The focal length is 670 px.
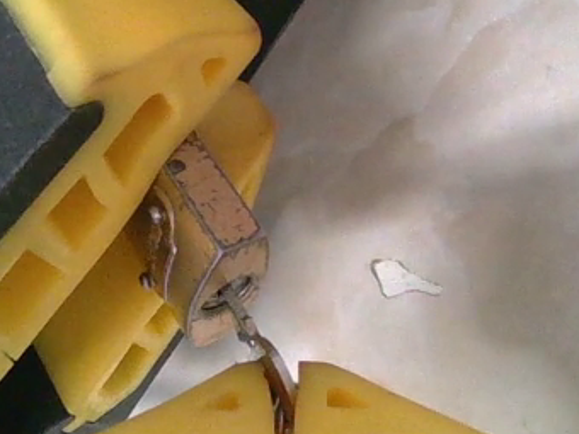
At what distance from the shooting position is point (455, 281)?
11.8 centimetres

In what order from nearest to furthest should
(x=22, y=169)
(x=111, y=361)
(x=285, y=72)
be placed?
(x=22, y=169), (x=111, y=361), (x=285, y=72)

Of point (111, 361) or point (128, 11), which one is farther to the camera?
point (111, 361)

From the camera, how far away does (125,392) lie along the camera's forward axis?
0.118 meters

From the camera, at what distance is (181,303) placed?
100mm

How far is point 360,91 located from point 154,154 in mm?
63

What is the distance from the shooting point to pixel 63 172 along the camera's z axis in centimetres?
7.8

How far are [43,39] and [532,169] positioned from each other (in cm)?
7.6

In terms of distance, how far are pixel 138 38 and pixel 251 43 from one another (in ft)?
0.083

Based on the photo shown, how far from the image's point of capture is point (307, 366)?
92 millimetres

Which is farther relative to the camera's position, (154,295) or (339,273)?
(339,273)

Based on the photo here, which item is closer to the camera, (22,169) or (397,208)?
(22,169)

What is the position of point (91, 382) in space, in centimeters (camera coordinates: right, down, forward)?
(-3.1, 2.6, 10.7)

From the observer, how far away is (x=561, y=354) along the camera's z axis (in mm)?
102

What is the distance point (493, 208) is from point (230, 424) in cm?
6.0

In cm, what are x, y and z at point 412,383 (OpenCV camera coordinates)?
(2.2, 2.9, 12.3)

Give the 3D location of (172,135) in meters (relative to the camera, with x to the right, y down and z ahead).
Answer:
(-0.016, -0.011, 0.091)

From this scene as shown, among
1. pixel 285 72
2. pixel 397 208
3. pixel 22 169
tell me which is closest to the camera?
pixel 22 169

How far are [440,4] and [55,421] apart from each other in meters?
0.099

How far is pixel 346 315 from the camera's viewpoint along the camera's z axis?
0.449 ft

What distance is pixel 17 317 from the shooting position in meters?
0.081

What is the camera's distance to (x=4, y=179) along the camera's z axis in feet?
0.236
